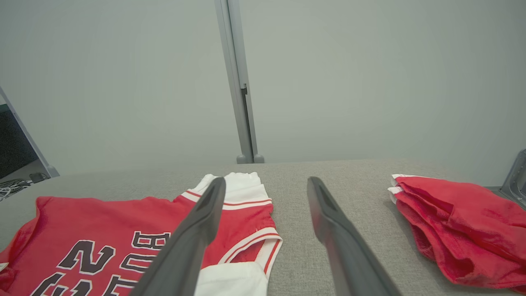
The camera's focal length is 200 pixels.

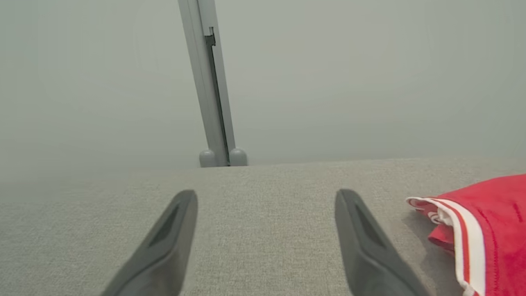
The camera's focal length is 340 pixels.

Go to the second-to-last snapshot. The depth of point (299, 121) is 72.3 cm.
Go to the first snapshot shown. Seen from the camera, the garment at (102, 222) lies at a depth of 31.7 cm.
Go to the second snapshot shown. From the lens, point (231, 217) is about 34.9 cm away.
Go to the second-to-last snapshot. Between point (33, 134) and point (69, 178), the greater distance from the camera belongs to point (33, 134).
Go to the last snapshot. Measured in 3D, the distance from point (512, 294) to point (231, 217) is 23.8 cm.
